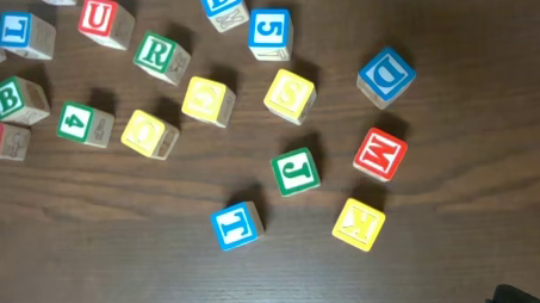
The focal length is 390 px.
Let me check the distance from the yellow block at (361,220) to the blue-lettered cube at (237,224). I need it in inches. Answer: 3.7in
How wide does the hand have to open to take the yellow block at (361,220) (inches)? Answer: 1.2in
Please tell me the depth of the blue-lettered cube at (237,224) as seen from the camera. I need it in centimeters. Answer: 29.6cm
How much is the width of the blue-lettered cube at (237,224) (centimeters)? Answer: 3.5cm
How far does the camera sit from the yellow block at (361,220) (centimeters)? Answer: 28.2cm
